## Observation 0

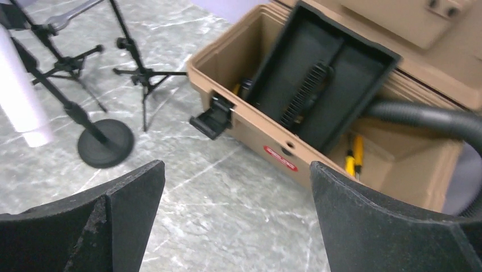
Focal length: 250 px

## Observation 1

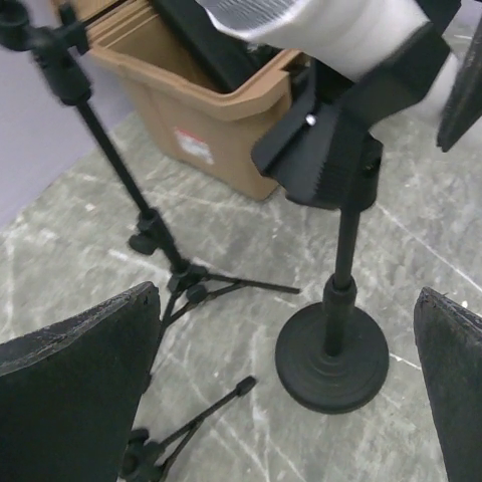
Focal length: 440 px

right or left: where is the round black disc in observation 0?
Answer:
left
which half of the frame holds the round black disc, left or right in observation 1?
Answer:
right
